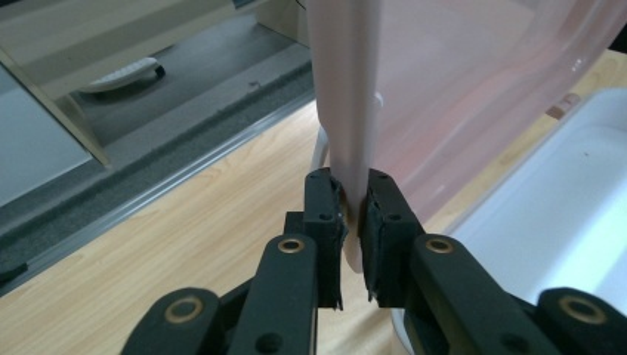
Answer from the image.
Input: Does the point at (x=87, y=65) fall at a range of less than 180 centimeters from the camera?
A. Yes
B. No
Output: A
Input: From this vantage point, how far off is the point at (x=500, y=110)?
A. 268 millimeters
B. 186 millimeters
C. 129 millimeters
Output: B
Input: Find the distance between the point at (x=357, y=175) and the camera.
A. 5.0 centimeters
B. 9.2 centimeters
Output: B
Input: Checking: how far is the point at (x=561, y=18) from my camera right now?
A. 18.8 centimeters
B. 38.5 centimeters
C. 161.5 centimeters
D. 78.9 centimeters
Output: A
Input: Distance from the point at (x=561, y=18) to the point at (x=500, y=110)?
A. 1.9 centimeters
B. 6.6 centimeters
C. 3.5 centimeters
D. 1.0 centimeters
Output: B
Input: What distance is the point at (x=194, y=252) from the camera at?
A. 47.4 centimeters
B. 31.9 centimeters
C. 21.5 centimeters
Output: B
